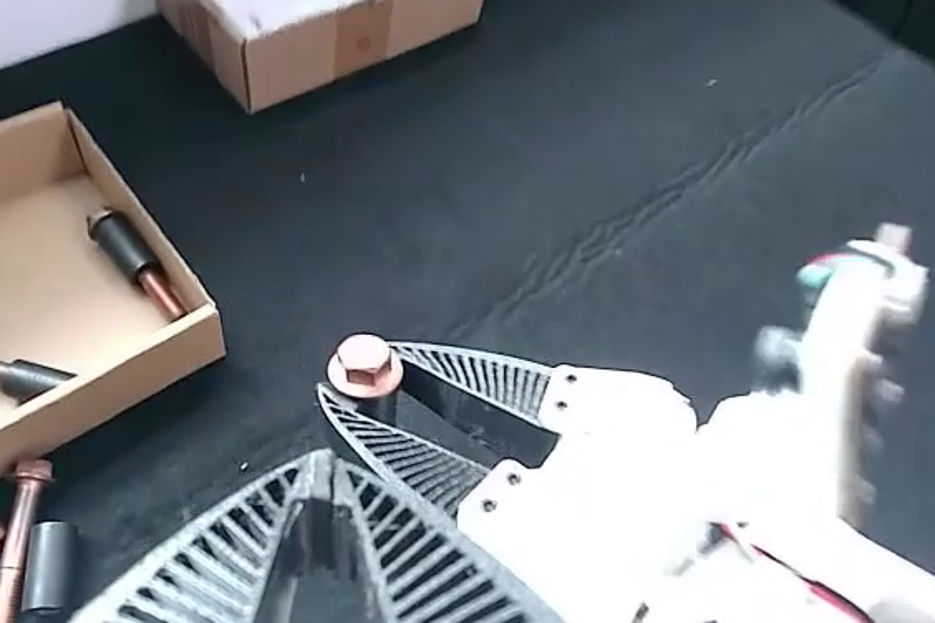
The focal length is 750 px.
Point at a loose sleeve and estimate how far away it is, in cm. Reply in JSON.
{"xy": [48, 564], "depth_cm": 31.5}
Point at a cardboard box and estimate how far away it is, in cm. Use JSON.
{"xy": [191, 343], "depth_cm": 35.4}
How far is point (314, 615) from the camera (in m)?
0.321
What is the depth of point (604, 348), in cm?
39.9
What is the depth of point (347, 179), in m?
0.450
